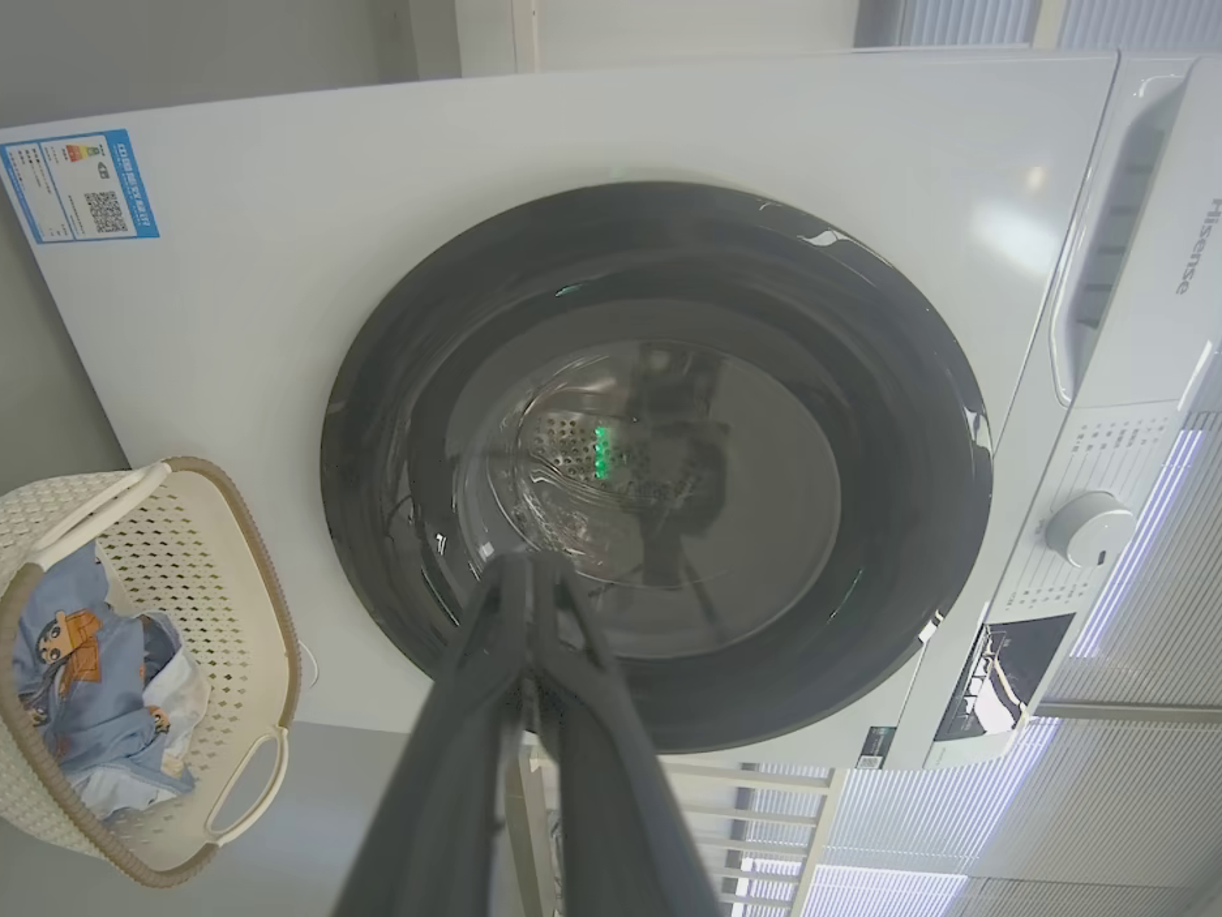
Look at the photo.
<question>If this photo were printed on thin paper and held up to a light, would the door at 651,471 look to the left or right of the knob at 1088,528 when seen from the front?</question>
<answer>left</answer>
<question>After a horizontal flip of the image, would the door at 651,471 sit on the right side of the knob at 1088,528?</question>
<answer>yes</answer>
